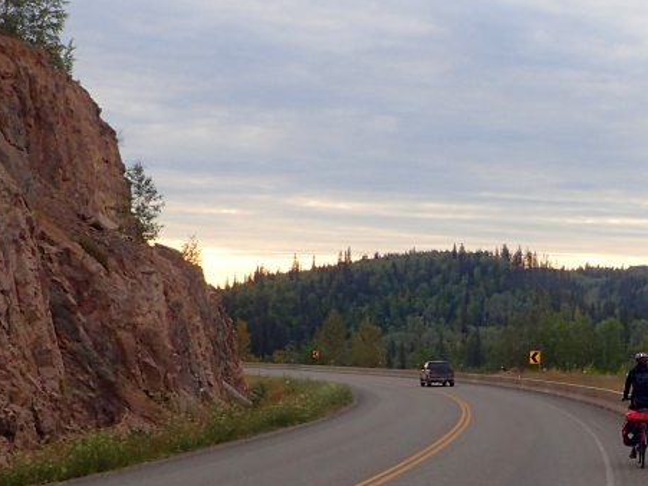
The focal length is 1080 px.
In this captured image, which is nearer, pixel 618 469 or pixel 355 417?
pixel 618 469

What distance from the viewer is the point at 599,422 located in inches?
1281

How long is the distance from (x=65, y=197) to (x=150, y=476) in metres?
18.6

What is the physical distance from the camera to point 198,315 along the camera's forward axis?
1491 inches

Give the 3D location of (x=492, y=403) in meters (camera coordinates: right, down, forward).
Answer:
(6.74, 6.42, 42.90)

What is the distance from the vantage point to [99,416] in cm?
2464

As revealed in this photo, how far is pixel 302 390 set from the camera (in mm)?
48644

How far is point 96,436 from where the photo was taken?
1949cm

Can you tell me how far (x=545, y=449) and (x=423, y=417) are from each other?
11.2 metres

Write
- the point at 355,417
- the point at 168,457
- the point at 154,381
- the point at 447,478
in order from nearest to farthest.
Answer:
the point at 447,478, the point at 168,457, the point at 154,381, the point at 355,417

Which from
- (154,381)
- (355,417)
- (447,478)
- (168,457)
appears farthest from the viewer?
(355,417)

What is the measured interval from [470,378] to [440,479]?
5848 cm

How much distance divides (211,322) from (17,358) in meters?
18.8

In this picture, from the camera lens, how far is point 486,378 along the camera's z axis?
231 ft

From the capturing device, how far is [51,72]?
36590 millimetres

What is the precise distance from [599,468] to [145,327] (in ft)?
47.2

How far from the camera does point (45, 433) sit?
69.2 ft

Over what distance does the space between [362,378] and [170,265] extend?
41.5m

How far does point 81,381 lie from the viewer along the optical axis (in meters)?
25.0

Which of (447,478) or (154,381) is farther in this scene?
(154,381)

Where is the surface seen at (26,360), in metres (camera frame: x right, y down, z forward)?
(-6.06, 2.39, 22.14)

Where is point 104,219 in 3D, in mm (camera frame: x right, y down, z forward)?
(-7065, -759, 34901)

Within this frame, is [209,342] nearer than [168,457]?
No
